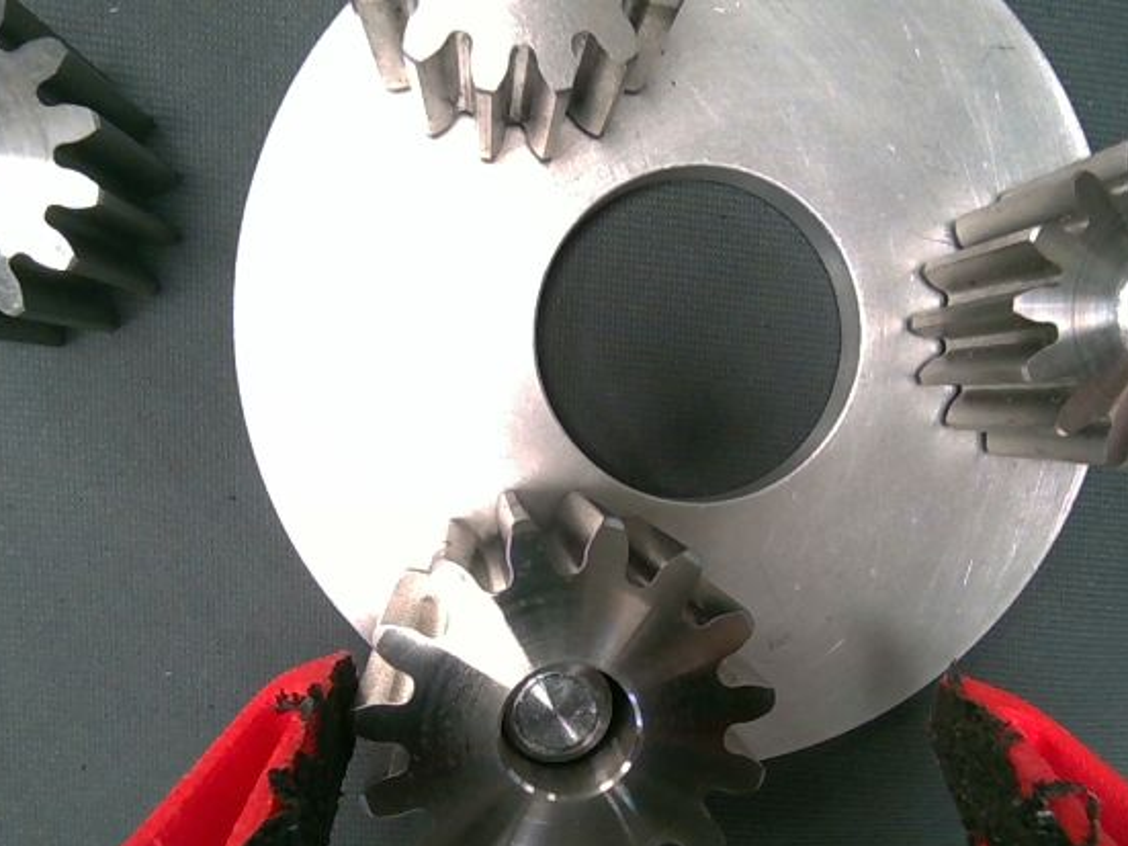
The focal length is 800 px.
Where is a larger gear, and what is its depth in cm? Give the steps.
Location: (564, 734)
Opposite edges: (384, 618), (705, 798)
Size in pixels = sqrt((705 - 384)**2 + (798 - 618)**2) = 368 px
Real size ~ 4.4 cm
Depth = focal length * real size / size in pixels = 800 * 4.4 / 368 = 9.6 cm
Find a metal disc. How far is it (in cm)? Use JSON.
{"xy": [379, 410], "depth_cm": 11.9}
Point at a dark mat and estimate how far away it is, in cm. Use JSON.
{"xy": [93, 615], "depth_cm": 12.7}
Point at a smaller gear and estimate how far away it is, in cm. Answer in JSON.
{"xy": [1, 175], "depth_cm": 9.3}
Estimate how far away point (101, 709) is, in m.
0.129
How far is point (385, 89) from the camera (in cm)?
11.0
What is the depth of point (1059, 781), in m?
0.077
